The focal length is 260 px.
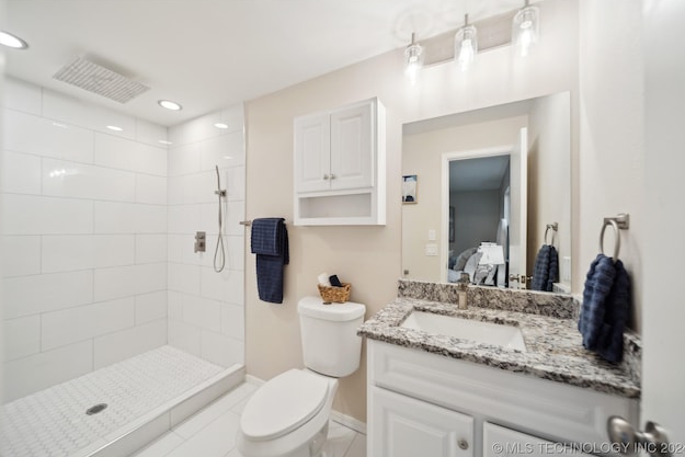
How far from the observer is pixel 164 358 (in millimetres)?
2309

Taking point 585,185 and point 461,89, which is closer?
point 585,185

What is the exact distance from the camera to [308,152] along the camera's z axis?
1562 mm

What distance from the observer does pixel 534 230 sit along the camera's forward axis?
3.89 feet

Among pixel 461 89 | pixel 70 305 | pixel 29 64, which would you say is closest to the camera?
pixel 461 89

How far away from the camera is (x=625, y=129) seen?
778 mm

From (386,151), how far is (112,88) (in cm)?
186

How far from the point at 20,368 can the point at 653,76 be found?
10.6 ft

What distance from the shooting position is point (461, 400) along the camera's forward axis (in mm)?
855

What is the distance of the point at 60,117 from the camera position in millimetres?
1922

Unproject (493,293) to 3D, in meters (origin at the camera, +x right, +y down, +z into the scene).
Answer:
(0.72, 0.31, 1.25)

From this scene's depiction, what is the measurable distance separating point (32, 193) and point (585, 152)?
319 cm

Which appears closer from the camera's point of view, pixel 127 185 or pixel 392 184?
pixel 392 184

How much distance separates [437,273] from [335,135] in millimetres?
930

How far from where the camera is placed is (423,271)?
1408mm

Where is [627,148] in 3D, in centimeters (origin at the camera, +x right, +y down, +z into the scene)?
(83, -23, 77)

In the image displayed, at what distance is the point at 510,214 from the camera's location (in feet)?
4.04

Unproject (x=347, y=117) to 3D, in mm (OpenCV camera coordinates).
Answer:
(31, -605, 1436)

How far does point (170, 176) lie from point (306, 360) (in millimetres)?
2173

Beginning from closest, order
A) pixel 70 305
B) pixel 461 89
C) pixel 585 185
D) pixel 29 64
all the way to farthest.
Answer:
pixel 585 185, pixel 461 89, pixel 29 64, pixel 70 305

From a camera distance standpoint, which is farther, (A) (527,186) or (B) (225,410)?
(B) (225,410)

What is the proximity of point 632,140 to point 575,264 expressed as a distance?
1.88 ft

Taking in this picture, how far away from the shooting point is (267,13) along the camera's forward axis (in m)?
1.24
